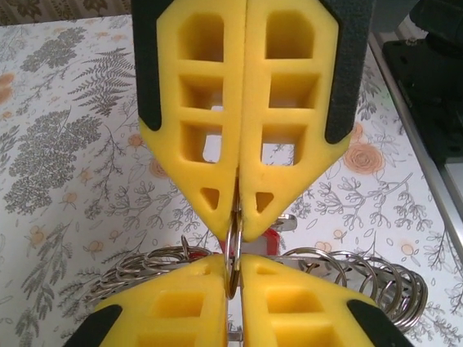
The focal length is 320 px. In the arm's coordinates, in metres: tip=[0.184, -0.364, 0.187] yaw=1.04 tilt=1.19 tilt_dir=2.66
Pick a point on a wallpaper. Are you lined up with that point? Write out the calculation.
Wallpaper: at (68, 193)
Where the gripper would land if lowered vertically: (234, 267)
Error right in the image ≈ -0.193 m
Error up in the image ≈ 0.152 m
Image right, in the arm's axes = (cos(yaw), sin(yaw)) = (cos(1.04), sin(1.04)) = (0.506, 0.862)
Image up, in the arm's axes = (-sin(yaw), cos(yaw)) = (-0.862, 0.506)
Move = error right * image right + error up * image up = -0.193 * (0.506, 0.862) + 0.152 * (-0.862, 0.506) = (-0.229, -0.089) m
Goal = tip + move = (0.184, -0.364) + (-0.229, -0.089) = (-0.045, -0.453) m
Length of the move = sqrt((-0.229)^2 + (-0.089)^2) = 0.246 m
Lined up (within 0.02 m)? 0.246 >= 0.02, so no
